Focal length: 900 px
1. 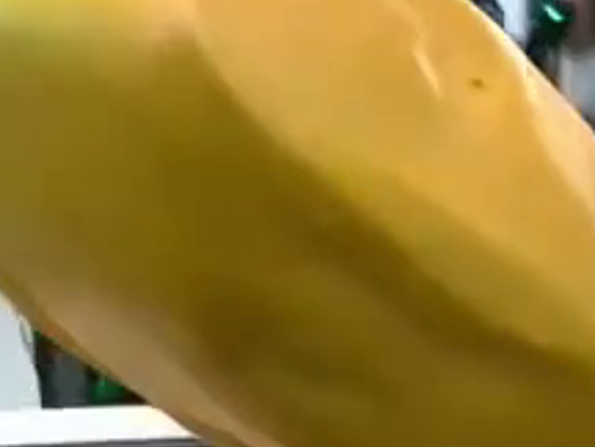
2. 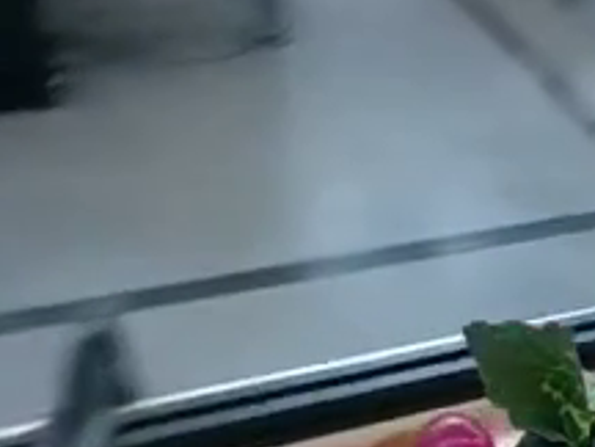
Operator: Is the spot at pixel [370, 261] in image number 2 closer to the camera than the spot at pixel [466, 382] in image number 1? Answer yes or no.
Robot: no
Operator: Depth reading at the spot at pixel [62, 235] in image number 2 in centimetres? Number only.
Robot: 207.2
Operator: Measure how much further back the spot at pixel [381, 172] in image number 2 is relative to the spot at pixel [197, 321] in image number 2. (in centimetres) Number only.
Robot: 45.8
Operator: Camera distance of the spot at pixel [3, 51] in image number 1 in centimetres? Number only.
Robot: 6.3
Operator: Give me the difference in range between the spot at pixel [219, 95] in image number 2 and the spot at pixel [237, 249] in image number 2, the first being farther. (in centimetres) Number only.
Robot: 67.4
